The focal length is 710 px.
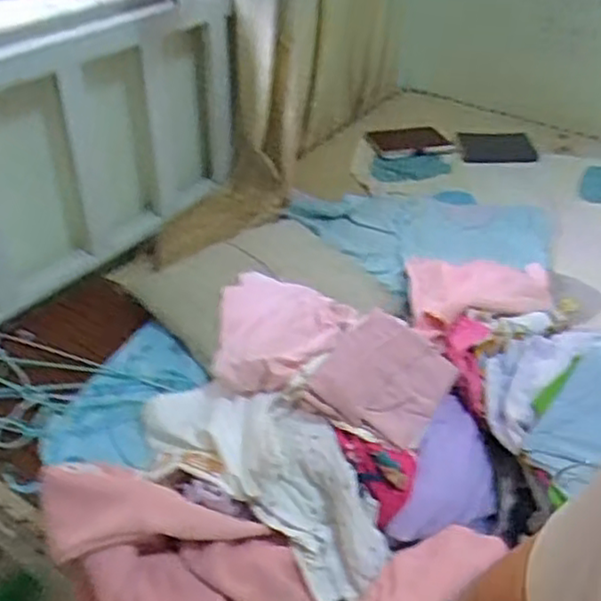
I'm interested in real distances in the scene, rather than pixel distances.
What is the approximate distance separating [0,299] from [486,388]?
34.82 inches

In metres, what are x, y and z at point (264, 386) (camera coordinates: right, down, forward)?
(-0.054, 0.130, 1.079)

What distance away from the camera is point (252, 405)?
1053mm

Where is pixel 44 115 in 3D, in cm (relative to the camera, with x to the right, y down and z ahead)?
(-43.9, -31.9, 121.6)

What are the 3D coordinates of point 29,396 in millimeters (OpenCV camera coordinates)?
(-451, 159, 1196)

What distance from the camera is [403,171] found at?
76.12 inches

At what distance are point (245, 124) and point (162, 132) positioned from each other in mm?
218

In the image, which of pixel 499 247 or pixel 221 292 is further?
pixel 499 247

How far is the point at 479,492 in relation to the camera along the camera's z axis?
3.363 feet

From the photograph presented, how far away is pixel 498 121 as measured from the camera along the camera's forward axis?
2.048 metres

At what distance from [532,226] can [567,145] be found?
481mm

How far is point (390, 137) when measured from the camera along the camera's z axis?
2080mm

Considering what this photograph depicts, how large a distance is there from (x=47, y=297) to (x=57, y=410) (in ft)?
1.013

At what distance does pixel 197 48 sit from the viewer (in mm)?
1380

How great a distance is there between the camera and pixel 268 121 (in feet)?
5.350

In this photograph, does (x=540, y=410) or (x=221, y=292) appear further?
(x=221, y=292)

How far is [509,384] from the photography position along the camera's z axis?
3.395ft

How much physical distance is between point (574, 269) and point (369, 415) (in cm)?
79.0

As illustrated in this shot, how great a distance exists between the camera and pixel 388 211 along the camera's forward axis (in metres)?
1.760

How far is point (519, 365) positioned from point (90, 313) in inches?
33.61

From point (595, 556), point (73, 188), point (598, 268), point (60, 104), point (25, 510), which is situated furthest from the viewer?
point (598, 268)

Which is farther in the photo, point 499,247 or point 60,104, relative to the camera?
point 499,247

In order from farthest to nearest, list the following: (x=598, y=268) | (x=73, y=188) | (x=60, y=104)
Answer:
(x=598, y=268) → (x=73, y=188) → (x=60, y=104)
